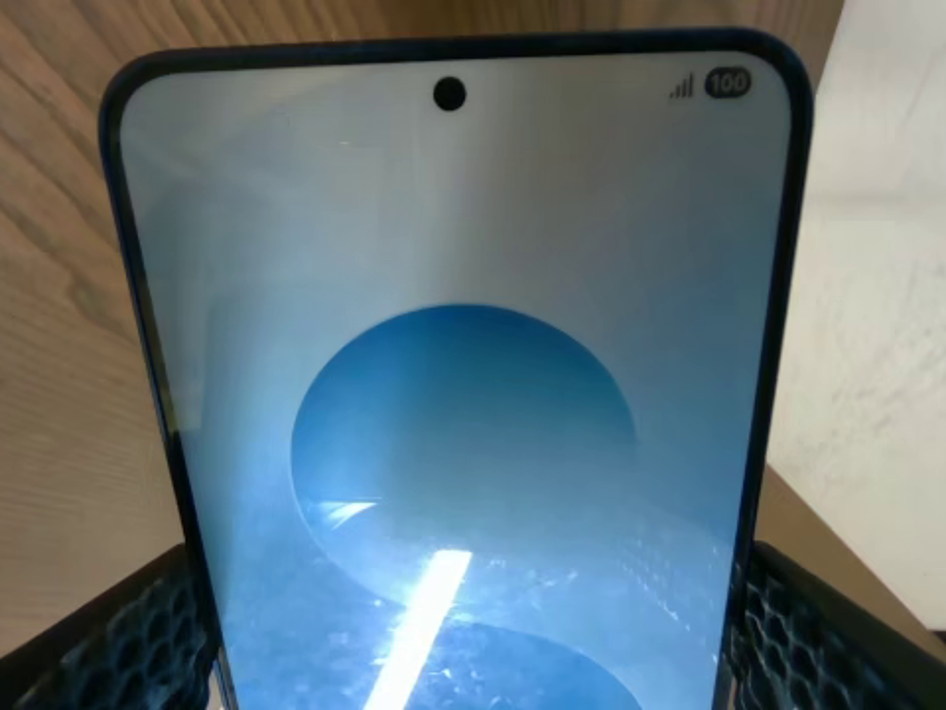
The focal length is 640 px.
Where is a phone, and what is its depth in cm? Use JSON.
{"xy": [460, 227], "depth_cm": 7.3}
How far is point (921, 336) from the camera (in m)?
0.441
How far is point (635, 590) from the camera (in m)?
0.087
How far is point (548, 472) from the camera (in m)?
0.081
